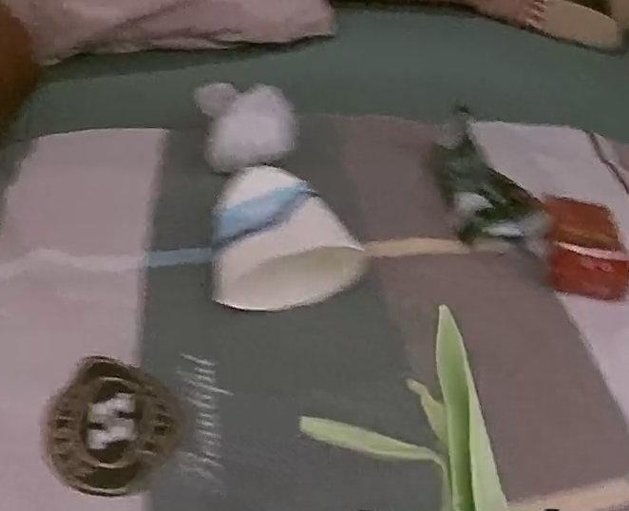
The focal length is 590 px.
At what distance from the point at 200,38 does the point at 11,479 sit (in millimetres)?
565

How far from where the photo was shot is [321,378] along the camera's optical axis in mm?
313

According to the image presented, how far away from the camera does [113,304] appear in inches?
13.77

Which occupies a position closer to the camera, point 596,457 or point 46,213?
point 596,457

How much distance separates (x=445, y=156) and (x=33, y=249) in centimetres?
31.5

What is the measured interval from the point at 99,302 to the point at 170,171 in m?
0.151

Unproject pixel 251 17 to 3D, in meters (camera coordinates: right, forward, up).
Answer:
(-0.090, 0.684, 0.296)

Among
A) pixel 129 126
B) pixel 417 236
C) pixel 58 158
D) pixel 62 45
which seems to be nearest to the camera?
pixel 417 236

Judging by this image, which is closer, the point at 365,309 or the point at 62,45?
the point at 365,309

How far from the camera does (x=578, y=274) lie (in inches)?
14.54

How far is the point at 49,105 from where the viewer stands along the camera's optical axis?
0.568m

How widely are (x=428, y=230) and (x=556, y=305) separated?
0.108m

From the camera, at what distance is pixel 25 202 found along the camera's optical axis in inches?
16.98

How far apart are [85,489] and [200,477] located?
0.059 meters

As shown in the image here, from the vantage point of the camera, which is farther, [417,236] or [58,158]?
[58,158]

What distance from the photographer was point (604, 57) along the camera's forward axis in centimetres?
85.5

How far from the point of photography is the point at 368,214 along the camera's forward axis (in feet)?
1.419

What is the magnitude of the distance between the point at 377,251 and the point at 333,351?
97 millimetres

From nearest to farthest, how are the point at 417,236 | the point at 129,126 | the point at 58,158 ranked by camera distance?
the point at 417,236, the point at 58,158, the point at 129,126

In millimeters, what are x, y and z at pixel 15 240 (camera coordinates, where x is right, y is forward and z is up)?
(-223, 394, 22)

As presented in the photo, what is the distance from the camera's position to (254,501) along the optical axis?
254 millimetres

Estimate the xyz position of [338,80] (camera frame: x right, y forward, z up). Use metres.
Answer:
(0.019, 0.630, 0.194)

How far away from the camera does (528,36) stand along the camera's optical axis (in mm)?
869
